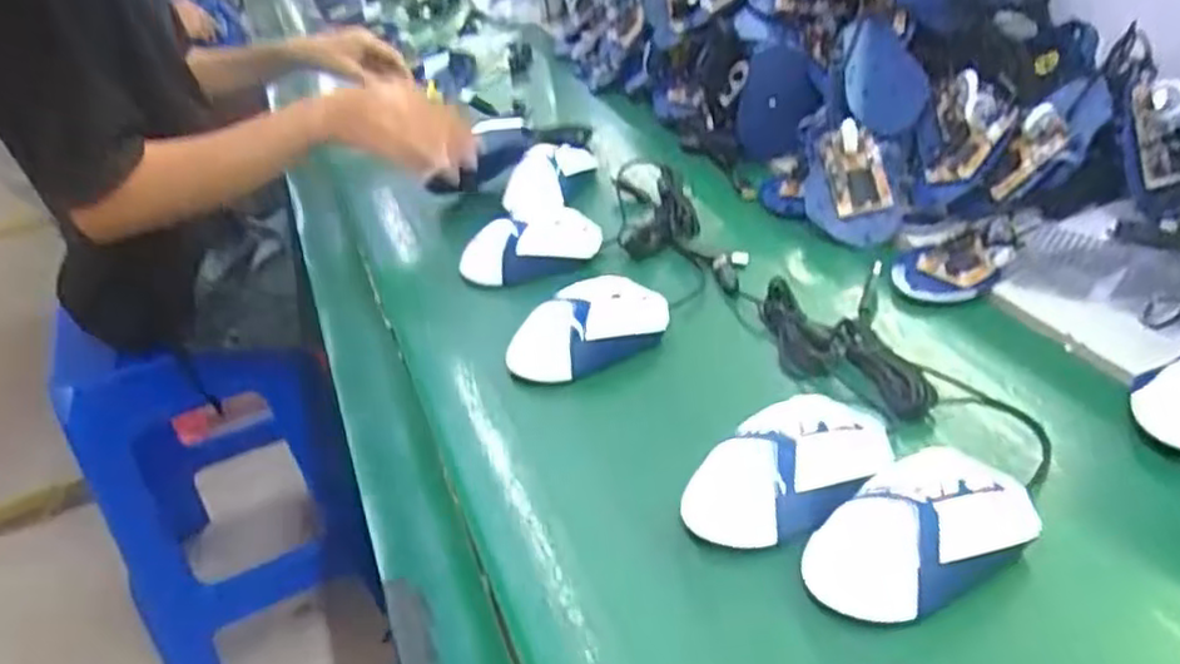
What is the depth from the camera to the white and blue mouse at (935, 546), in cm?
42.3
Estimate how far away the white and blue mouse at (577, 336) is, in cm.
61.7
